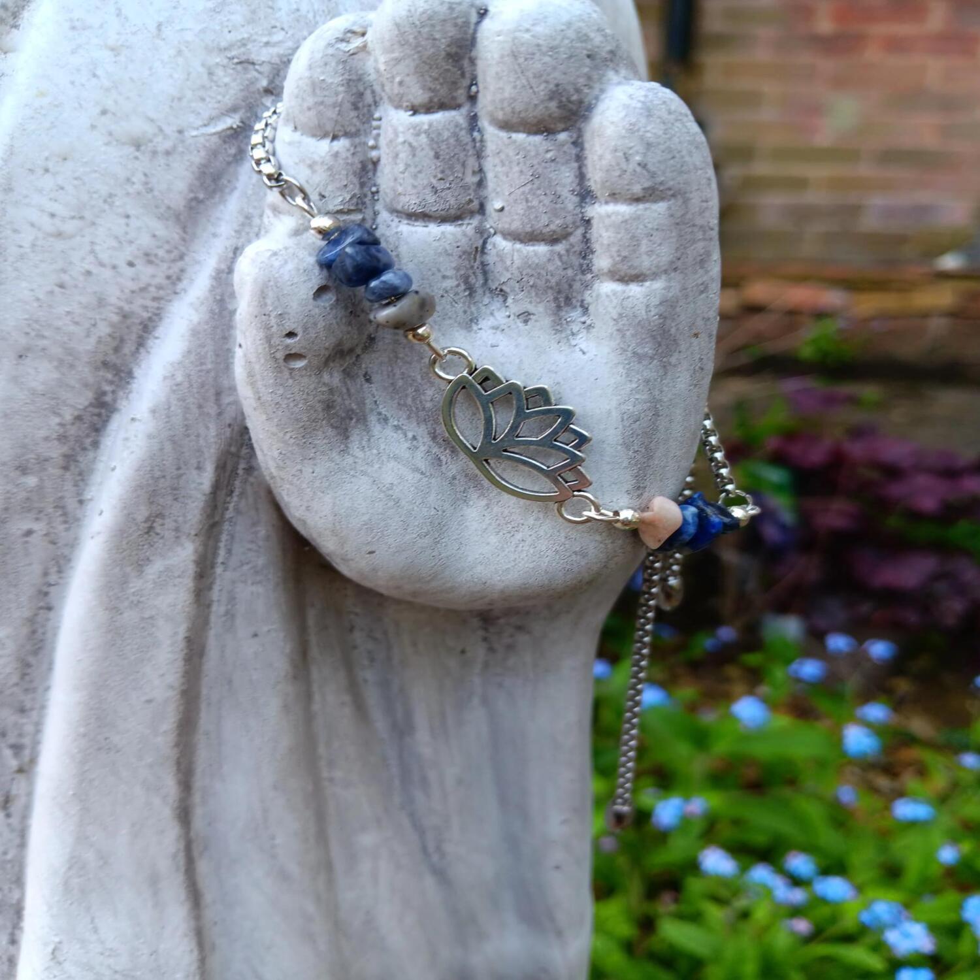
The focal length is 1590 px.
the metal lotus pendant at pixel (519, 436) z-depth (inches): 7.5
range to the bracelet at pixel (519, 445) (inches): 7.5
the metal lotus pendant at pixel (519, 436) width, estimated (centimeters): 1.3
